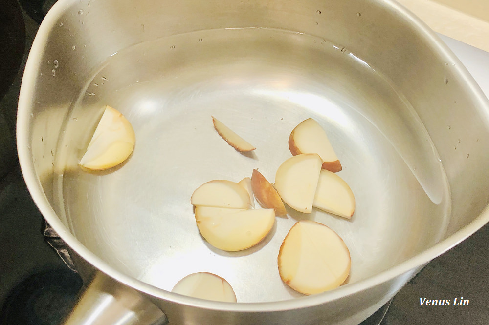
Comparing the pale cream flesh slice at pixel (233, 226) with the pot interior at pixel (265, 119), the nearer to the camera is the pale cream flesh slice.
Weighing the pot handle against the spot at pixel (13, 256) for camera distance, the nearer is the pot handle.
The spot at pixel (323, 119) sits 285 millimeters from the camera.
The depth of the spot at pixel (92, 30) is 261 millimeters.
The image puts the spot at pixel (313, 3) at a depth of 276 millimeters.
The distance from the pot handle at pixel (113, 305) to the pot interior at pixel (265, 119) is 137 millimeters.
